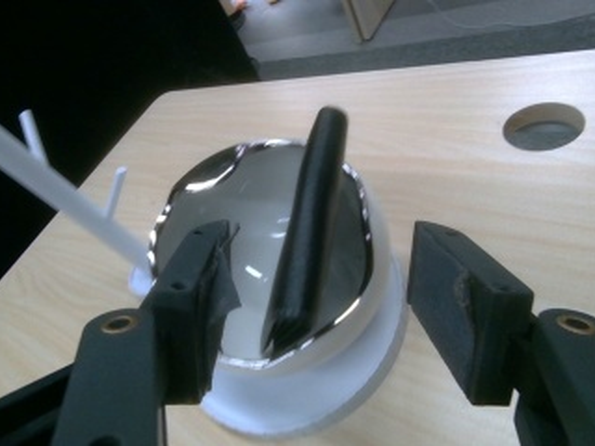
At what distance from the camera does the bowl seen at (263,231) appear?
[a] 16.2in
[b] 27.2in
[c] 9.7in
[c]
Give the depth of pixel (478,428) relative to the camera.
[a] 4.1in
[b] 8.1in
[b]
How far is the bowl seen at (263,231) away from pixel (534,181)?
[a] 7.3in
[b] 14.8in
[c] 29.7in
[a]
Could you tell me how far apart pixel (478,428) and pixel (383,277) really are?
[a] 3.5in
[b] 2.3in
[a]
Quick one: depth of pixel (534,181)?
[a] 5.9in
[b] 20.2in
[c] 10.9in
[c]
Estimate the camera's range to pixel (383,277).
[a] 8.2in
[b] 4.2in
[a]
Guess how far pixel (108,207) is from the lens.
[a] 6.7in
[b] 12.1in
[b]
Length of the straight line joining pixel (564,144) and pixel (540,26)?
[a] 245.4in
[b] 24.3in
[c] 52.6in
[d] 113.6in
[c]
